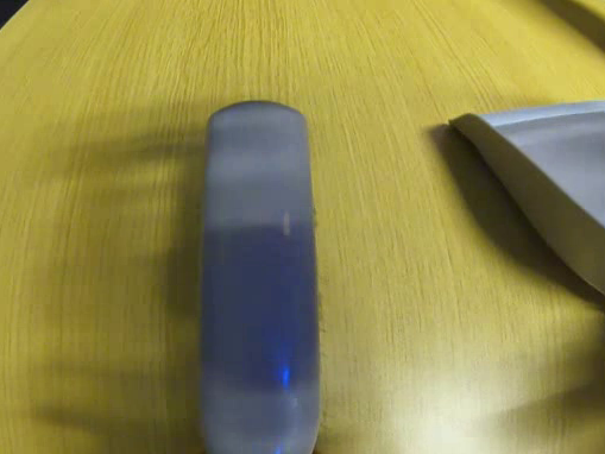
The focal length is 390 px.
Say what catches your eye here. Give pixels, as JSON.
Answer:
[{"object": "broom", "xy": [259, 287]}]

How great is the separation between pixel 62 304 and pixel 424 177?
0.612ft

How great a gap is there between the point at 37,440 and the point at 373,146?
235mm

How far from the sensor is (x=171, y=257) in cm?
15.8

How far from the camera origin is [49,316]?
0.145m

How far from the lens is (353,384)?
5.63 inches

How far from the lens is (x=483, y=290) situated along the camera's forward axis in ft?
0.527

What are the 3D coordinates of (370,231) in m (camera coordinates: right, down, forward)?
(0.030, 0.002, 0.168)

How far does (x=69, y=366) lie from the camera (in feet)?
0.450

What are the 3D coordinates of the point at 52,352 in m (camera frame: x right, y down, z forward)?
(-0.115, 0.062, 0.139)

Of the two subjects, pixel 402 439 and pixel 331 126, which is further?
pixel 331 126

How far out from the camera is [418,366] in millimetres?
147

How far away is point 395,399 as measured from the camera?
141 millimetres

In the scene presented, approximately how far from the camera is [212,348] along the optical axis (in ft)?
0.319

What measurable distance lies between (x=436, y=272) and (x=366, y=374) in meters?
0.060

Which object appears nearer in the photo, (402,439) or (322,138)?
(402,439)

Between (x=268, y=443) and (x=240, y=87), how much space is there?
18.8cm
